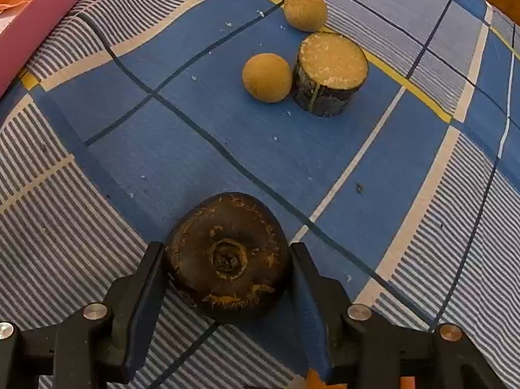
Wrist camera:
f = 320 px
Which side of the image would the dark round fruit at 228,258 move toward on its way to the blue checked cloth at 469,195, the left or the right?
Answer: right
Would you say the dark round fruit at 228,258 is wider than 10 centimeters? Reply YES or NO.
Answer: NO
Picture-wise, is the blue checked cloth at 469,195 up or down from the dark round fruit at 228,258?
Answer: up
